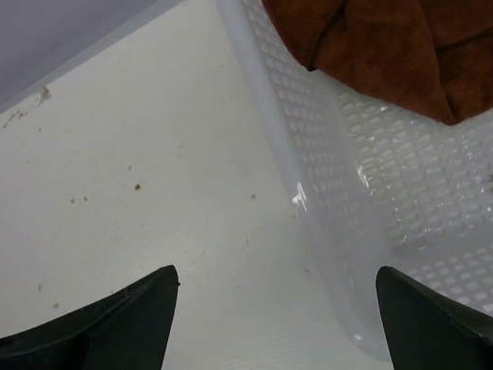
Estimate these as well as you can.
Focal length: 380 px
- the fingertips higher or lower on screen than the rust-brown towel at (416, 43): lower
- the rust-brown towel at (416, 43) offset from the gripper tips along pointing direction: 162 millimeters
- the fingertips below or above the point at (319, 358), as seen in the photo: above
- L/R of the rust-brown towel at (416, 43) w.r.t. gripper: right
